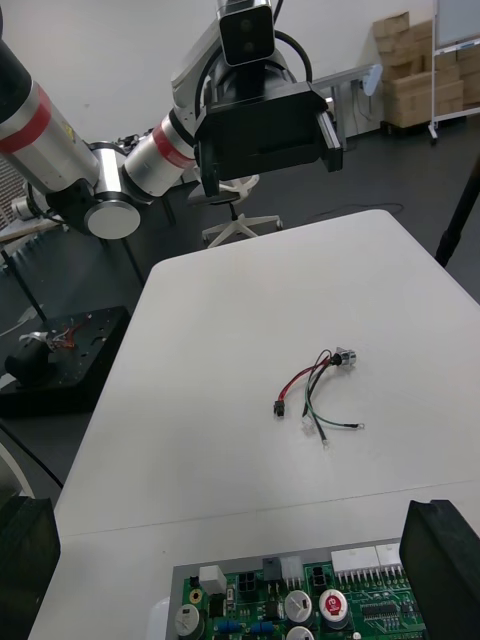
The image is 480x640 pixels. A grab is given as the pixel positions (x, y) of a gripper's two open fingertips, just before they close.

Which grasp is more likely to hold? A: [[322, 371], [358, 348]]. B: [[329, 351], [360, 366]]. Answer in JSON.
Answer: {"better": "B", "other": "finger_hits_object"}

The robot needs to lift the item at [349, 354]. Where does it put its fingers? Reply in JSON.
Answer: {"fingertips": [[329, 347], [354, 372]]}

